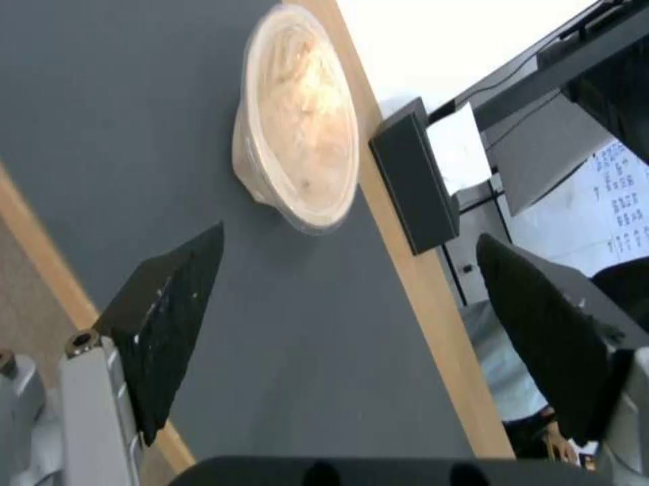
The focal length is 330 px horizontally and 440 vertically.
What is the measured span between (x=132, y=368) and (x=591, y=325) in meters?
0.108

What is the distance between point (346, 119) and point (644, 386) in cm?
35.0

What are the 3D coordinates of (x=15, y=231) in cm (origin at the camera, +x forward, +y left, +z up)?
(16.8, 15.9, 0.5)

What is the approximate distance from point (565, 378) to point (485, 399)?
828 mm

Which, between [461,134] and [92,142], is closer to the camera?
[92,142]

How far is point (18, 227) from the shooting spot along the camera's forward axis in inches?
6.63

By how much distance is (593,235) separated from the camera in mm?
2309

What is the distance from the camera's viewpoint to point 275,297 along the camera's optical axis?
11.89 inches

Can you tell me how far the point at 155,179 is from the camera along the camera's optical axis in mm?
234

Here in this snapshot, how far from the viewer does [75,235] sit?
184 mm

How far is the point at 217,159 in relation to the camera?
28.8 cm

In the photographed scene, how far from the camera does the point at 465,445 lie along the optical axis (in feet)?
1.958

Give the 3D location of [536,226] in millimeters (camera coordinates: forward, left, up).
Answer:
(2438, -1596, 99)

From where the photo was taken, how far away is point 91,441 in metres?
0.058

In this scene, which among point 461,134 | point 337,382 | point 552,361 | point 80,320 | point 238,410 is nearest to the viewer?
point 552,361

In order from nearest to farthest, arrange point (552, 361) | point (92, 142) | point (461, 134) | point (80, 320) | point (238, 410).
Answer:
point (552, 361) → point (80, 320) → point (92, 142) → point (238, 410) → point (461, 134)

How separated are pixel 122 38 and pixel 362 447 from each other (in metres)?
0.352

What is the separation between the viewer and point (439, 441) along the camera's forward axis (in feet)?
1.666

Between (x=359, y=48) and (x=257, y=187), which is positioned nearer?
(x=257, y=187)

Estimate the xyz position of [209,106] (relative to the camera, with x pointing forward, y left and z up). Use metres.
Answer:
(0.297, 0.103, 0.093)

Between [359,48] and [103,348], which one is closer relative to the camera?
[103,348]

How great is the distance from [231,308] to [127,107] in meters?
0.133

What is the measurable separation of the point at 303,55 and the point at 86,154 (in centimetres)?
23.4
